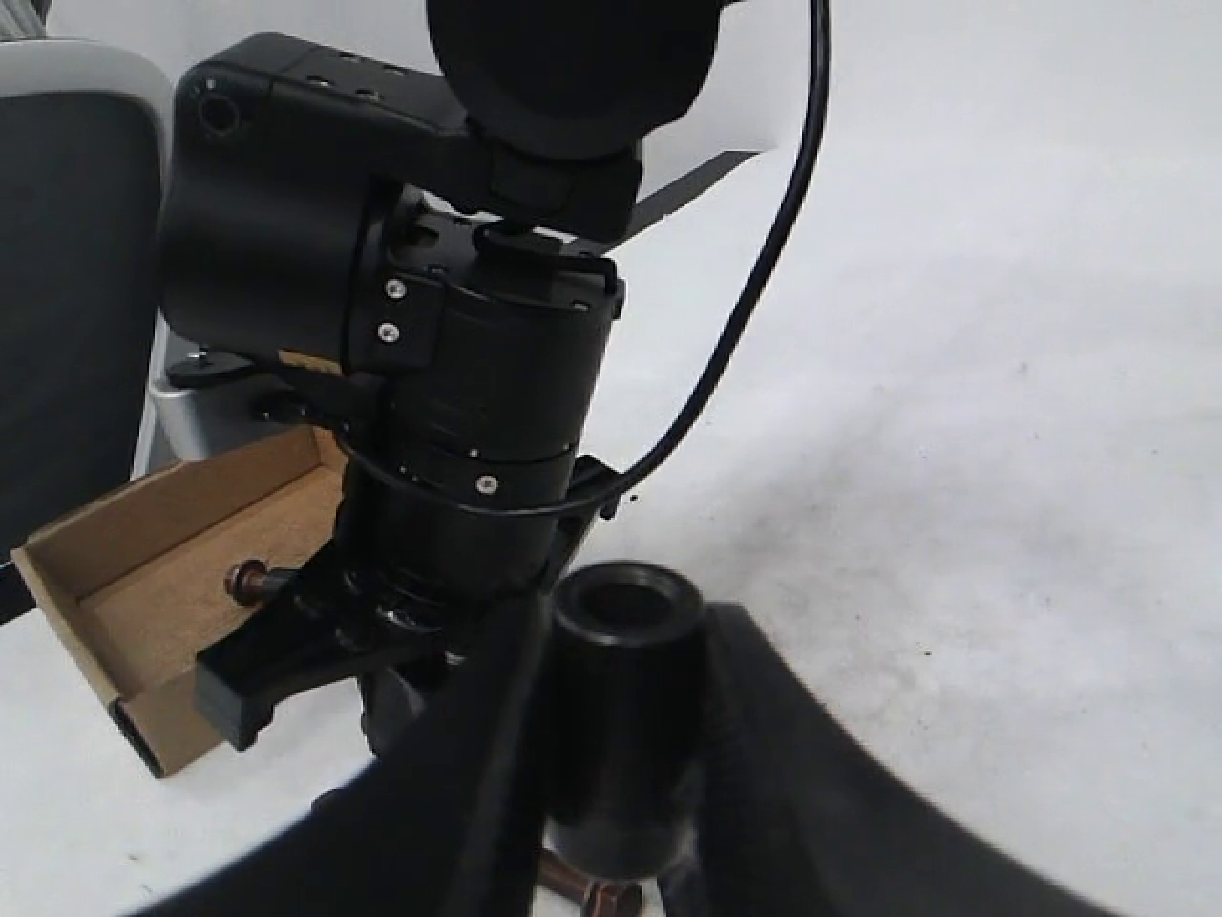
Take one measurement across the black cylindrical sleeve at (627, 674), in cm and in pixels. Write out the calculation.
Real size ≈ 3.7 cm
Endpoints: (624, 880), (630, 564)
Apparent size = √((630 - 624)² + (880 - 564)²) = 316 px
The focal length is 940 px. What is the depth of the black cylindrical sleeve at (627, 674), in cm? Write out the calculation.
Distance from the camera = focal length · real size / apparent size = 940 · 3.7 / 316 = 11.0 cm
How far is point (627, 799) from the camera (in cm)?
10.7
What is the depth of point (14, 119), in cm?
61.9
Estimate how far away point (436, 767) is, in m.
0.078
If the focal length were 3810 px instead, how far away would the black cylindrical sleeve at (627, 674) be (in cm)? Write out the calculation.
Distance from the camera = focal length · real size / apparent size = 3810 · 3.7 / 316 = 44.6 cm
